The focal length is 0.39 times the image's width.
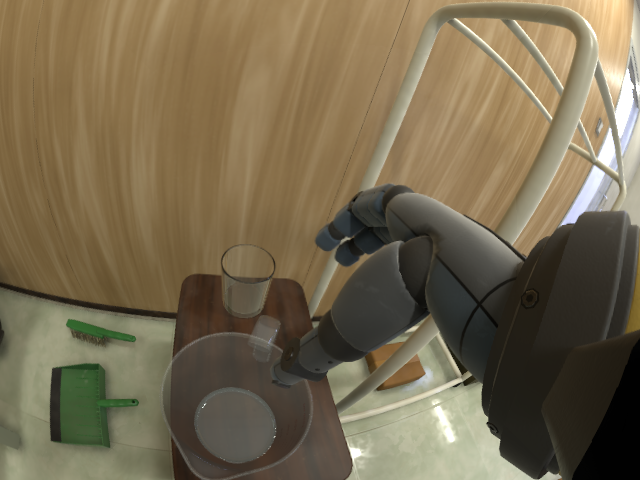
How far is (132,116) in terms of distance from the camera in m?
0.344

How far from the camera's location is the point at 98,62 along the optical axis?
0.248 metres

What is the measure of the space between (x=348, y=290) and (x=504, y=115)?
78.2 centimetres

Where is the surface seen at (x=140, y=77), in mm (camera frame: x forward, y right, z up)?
(304, -325, 294)

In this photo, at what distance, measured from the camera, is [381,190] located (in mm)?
122

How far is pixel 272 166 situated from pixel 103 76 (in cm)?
41.1

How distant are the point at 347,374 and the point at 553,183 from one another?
1.221 meters

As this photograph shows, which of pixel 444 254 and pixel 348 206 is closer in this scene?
pixel 444 254

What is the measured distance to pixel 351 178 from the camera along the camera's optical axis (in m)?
0.563

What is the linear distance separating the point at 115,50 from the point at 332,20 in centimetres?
40.3

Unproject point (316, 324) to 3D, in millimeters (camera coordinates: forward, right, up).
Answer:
(905, -13, -316)

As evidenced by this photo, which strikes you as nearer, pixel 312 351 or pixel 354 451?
pixel 312 351

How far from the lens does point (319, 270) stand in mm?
737

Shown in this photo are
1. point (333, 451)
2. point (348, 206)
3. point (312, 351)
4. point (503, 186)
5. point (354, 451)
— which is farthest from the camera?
point (503, 186)

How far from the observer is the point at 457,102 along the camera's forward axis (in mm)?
483

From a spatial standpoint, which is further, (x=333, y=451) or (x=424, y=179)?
(x=424, y=179)

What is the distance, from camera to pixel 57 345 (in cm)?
44.0

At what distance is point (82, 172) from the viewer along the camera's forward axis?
1.194 feet

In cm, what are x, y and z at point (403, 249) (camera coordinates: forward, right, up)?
(7.4, 2.6, -0.3)

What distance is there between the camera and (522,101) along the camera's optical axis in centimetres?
50.0

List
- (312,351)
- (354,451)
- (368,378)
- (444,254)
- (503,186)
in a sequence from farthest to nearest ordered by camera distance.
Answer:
1. (503,186)
2. (354,451)
3. (368,378)
4. (312,351)
5. (444,254)

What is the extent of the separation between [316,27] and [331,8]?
0.049 m

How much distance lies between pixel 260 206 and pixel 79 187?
0.455 m
